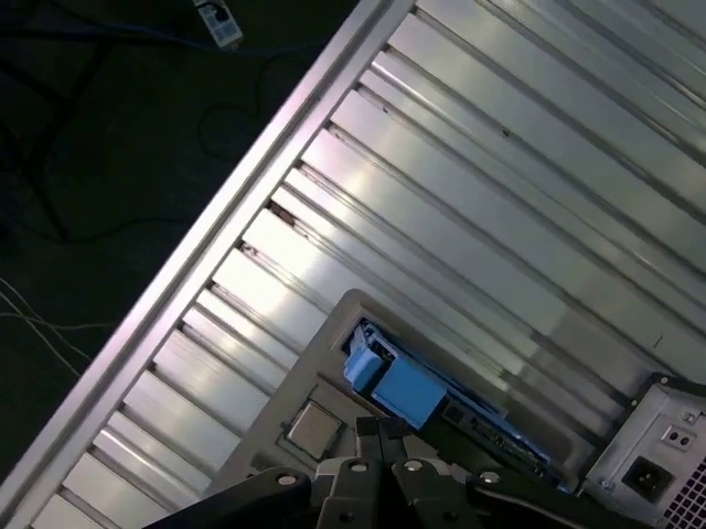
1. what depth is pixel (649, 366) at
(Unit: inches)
13.8 in
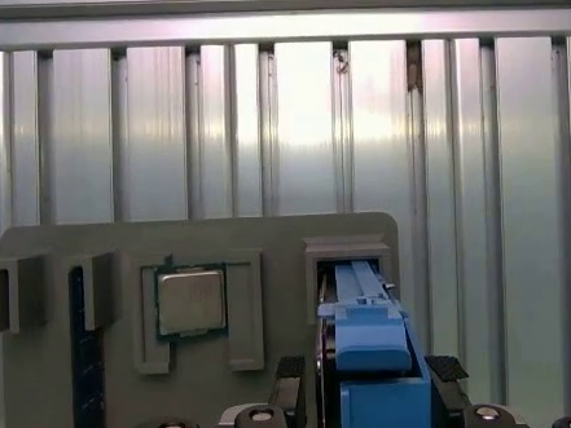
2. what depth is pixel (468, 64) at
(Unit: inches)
10.6 in
